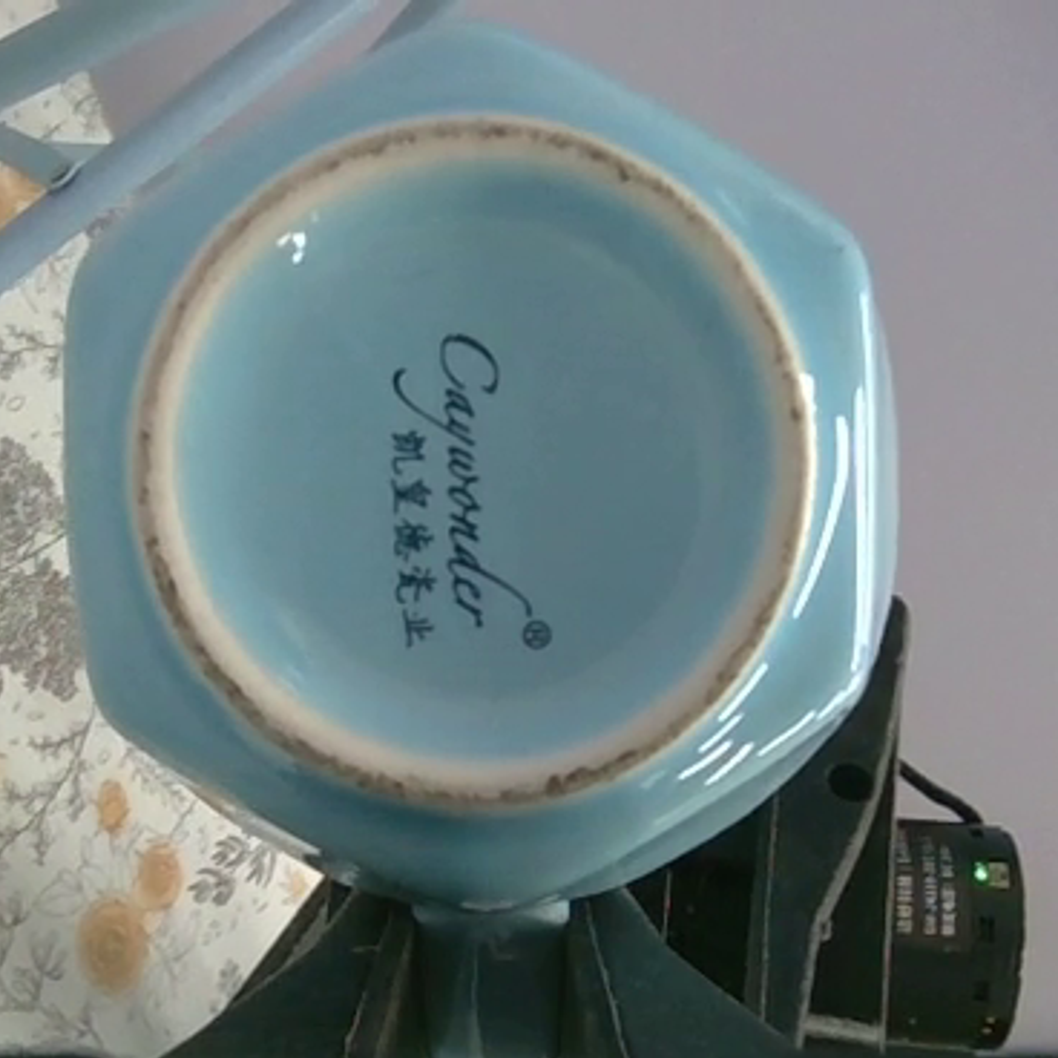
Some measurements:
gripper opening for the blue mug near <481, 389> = 6.3 centimeters.
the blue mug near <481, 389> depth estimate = 8.6 centimeters.
